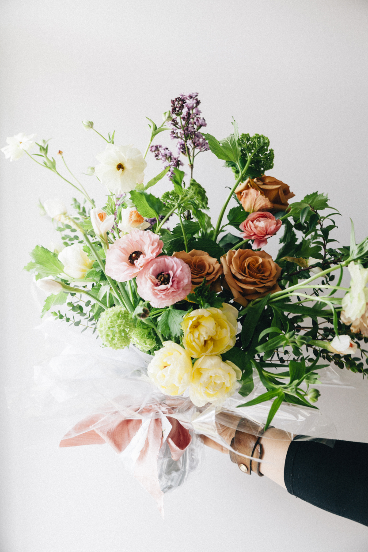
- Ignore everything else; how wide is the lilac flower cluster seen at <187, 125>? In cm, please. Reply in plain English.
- The physical width of the lilac flower cluster seen at <187, 125> comes out to 4.5 centimetres.
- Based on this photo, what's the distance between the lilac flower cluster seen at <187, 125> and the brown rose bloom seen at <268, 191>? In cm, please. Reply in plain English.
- The actual distance between the lilac flower cluster seen at <187, 125> and the brown rose bloom seen at <268, 191> is close to 13.6 centimetres.
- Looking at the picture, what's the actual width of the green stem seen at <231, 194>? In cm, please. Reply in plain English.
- For the green stem seen at <231, 194>, the width is 0.4 centimetres.
